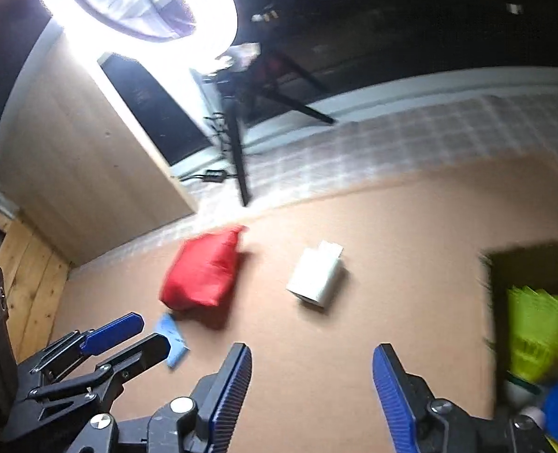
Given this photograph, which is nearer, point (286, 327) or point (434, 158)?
point (286, 327)

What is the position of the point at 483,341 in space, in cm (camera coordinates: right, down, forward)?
(15.9, 8.5, 16.9)

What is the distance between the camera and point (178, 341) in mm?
323

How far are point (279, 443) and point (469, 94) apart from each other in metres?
0.518

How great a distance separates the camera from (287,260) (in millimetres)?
317

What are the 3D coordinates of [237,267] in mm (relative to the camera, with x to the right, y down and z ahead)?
(-52, 50, 350)

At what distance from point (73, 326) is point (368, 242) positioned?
0.690 metres

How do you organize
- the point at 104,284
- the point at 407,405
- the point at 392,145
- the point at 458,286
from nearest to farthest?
the point at 407,405 → the point at 458,286 → the point at 392,145 → the point at 104,284

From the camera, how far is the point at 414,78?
382mm

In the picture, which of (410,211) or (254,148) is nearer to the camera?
(410,211)

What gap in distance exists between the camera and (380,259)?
0.261 m

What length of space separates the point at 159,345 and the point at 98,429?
0.123 meters

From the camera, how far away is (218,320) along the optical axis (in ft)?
1.041

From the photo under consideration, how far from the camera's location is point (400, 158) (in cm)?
32.9

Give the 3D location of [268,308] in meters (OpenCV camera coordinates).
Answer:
(-0.011, 0.085, 0.292)

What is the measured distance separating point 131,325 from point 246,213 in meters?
0.237

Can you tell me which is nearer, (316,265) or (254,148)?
(316,265)

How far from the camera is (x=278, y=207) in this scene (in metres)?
0.375

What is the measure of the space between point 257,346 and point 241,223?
17.8 centimetres

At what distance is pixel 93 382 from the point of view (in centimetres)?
12.3

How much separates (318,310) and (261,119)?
376 millimetres

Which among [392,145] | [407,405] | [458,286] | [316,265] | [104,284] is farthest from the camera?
[104,284]

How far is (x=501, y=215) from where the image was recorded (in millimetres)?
219
